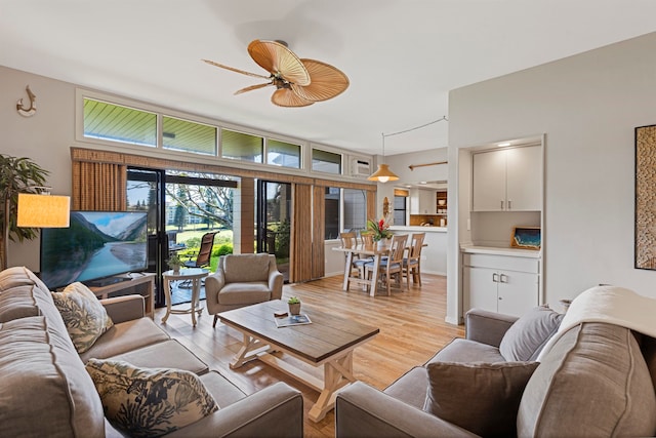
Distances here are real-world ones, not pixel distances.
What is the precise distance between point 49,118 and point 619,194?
569 centimetres

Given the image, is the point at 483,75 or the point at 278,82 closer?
the point at 278,82

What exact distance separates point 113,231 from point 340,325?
278 centimetres

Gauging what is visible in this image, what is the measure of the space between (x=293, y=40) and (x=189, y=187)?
3896 mm

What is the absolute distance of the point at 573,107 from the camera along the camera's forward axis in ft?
9.73

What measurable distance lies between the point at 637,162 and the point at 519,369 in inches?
106

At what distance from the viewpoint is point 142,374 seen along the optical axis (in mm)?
1030

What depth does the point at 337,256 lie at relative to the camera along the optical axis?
688 centimetres

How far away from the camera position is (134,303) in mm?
2521

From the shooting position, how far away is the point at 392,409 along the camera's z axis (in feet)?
3.64

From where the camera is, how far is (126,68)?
124 inches

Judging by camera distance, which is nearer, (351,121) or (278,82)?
(278,82)

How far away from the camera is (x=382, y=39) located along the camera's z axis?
8.73 ft

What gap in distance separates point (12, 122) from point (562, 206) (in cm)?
559

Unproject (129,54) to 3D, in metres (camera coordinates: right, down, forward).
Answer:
(-1.84, -1.52, 2.89)

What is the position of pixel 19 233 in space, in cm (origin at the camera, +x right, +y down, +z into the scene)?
(-295, 14, 298)

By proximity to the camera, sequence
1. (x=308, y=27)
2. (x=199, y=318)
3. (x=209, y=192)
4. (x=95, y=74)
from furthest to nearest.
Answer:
(x=209, y=192)
(x=199, y=318)
(x=95, y=74)
(x=308, y=27)

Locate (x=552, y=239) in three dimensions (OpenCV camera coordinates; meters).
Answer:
(2.23, 0.20, 3.09)

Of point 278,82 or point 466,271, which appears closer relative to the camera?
point 278,82

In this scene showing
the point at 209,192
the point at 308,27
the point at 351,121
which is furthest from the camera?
the point at 209,192

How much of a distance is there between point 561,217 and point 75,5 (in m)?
4.44

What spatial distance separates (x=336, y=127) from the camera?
532 cm

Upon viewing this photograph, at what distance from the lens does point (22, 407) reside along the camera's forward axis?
737mm
